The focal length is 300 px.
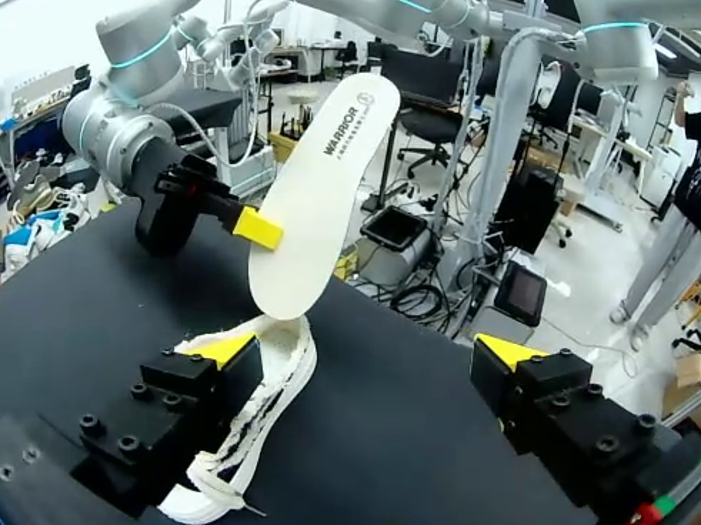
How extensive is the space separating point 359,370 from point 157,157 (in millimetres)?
314

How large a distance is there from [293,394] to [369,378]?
85mm

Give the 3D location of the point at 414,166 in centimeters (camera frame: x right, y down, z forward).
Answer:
(53.7, -80.6, 240.0)

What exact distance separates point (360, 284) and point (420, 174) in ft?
4.87

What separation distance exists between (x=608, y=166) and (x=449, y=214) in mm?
3097

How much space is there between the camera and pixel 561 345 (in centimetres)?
126.2

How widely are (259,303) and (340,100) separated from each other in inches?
7.98

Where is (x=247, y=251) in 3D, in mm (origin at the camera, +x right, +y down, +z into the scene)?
(-161, -15, 453)

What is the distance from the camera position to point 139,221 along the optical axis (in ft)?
0.83

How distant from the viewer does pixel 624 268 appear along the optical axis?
1743mm

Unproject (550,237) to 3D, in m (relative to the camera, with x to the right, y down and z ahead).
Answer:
(1.557, -0.162, 1.983)

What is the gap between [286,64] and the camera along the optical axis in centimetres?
209.1

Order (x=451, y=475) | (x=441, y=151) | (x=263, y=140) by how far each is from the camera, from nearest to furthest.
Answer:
(x=451, y=475) → (x=263, y=140) → (x=441, y=151)

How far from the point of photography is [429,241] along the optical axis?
1266 millimetres

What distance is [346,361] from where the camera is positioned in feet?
1.10

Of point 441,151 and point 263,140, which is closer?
point 263,140

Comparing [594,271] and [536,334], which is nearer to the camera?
[536,334]

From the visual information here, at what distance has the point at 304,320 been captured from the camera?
31.8cm

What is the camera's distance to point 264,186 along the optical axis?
195.4 centimetres

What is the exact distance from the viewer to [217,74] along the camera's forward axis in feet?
5.12

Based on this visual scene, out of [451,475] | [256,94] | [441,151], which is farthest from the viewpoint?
[441,151]

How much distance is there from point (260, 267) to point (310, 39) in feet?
21.02

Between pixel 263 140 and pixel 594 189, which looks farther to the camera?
pixel 594 189
